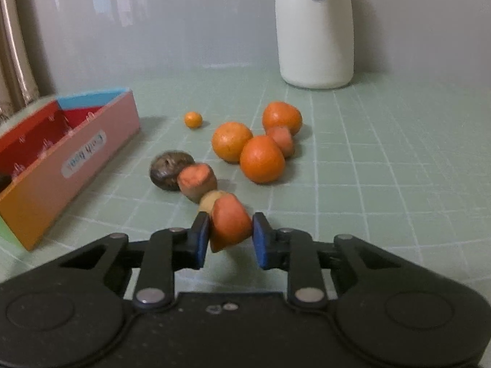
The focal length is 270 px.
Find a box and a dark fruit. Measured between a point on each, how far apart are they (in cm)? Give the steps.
Box: at (56, 176), depth ≈ 21.6 cm
Dark fruit: at (166, 169), depth ≈ 23.1 cm
Difference across the image ≈ 11.1 cm
Depth difference = 23.1 − 21.6 = 1.5 cm
Total distance = √(difference across the image² + depth difference²) = √(11.1² + 1.5²) = 11.2 cm
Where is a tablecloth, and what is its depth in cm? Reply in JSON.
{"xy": [382, 161], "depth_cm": 23.5}
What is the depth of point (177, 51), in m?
0.57
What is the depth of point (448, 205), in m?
0.17
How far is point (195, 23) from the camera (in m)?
0.52
